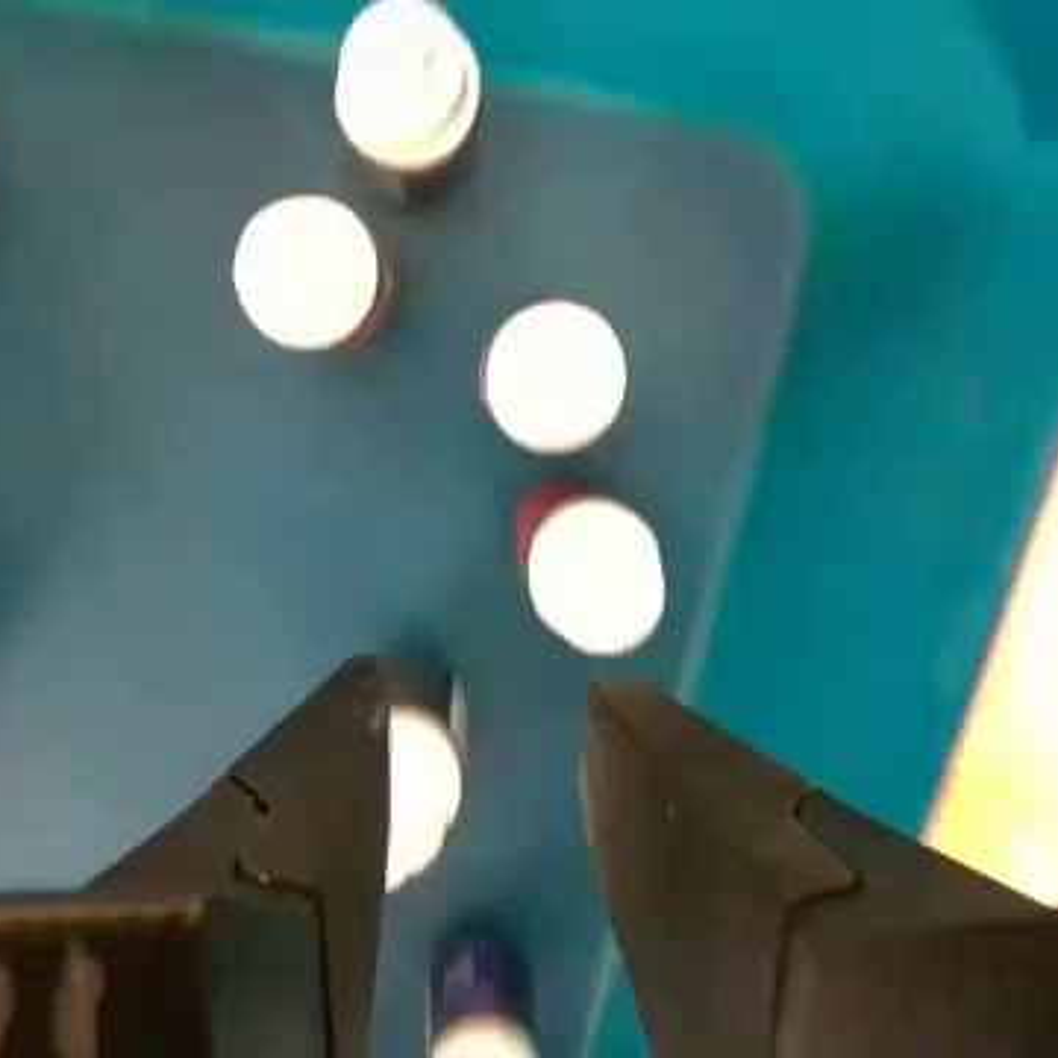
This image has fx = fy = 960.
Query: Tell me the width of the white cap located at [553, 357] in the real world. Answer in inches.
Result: Probably around 0.7 inches.
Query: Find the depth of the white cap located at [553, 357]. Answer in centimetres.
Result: Depth: 11.9 centimetres.
